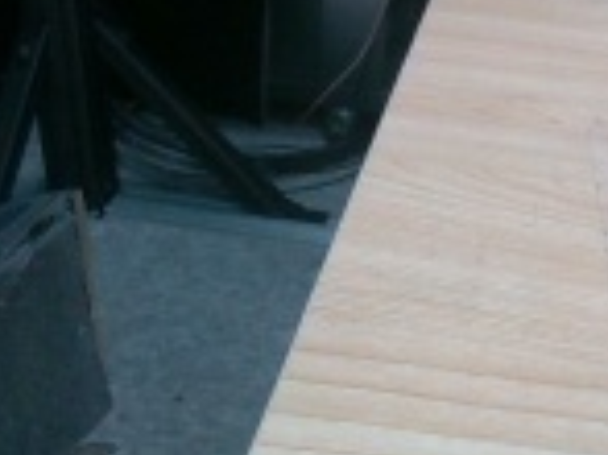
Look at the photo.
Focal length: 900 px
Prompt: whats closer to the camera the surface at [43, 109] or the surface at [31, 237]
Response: The surface at [31, 237]

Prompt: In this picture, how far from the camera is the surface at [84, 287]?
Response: 9.2 cm

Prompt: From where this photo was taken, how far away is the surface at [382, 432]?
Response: 19.6 cm

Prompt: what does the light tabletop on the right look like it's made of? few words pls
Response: Wood or wood-effect laminate

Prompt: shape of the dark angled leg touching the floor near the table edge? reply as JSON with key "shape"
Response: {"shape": "long thin bar"}

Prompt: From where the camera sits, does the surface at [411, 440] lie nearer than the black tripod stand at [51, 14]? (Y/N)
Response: Y

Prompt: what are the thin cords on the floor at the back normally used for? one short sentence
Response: They look like cables, which normally carry power or data between devices.

